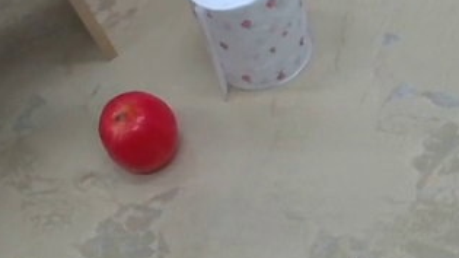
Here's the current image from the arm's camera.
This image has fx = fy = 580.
Measured across, the red apple at (136,121) comes to 75 mm.
The depth of the red apple at (136,121) is 542 mm.
